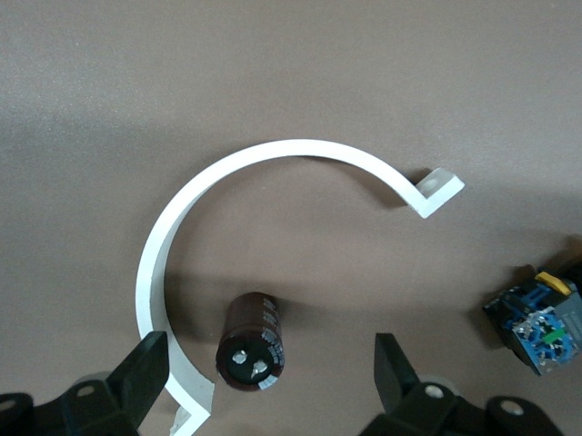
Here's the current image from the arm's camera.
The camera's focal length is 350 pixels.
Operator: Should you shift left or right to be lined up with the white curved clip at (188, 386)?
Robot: Left.
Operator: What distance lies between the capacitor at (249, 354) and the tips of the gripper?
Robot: About 1.5cm.
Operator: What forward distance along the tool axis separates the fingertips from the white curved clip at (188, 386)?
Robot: About 1.4cm.
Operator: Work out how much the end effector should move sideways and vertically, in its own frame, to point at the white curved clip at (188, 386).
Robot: Left: 4.4cm; down: 2.4cm.
